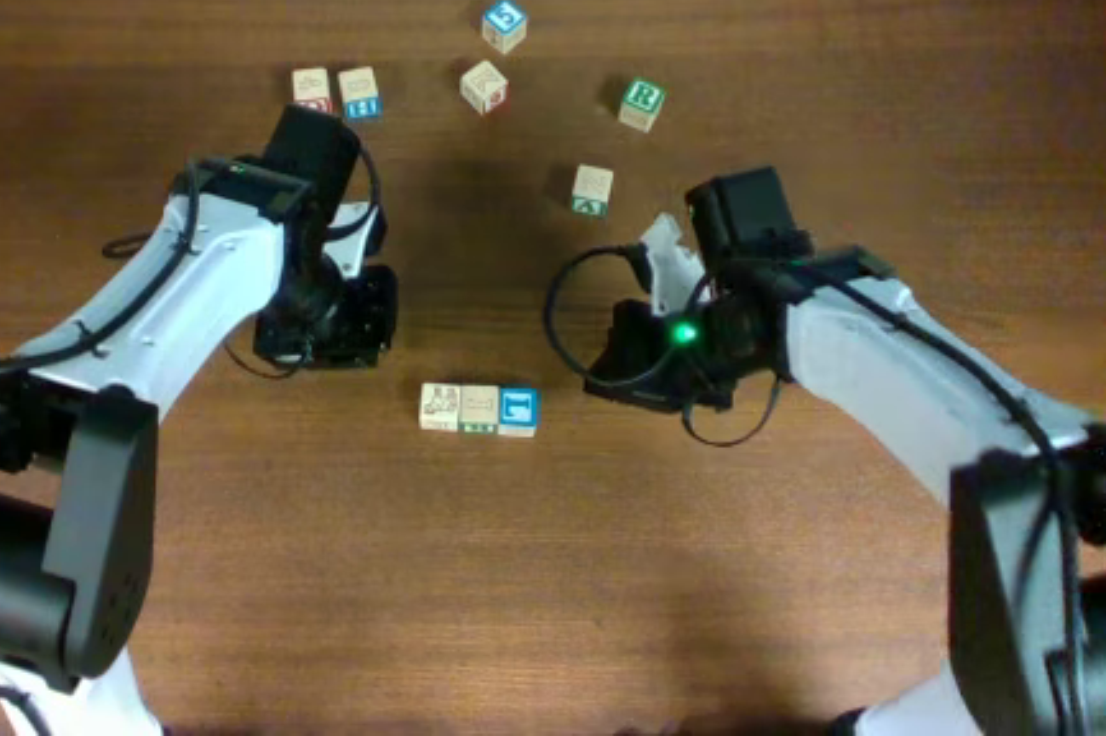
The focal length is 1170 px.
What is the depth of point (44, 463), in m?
0.514
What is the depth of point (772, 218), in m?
0.730
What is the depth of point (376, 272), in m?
0.819
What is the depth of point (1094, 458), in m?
0.487
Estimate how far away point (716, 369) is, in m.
0.771
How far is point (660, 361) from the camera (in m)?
0.801
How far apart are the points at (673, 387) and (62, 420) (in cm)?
44.4
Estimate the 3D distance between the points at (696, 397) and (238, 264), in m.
0.368
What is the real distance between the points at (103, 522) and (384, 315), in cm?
35.6
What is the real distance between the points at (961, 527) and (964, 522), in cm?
0.4
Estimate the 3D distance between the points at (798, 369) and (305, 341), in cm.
32.7
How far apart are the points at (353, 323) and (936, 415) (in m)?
0.401
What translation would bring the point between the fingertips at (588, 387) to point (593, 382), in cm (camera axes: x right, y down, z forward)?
0.2, -0.5, -1.3
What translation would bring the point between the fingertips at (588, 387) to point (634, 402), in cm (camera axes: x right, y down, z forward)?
2.2, 0.3, -8.4
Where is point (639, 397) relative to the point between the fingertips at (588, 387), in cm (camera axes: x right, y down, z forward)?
2.4, -0.2, -9.6
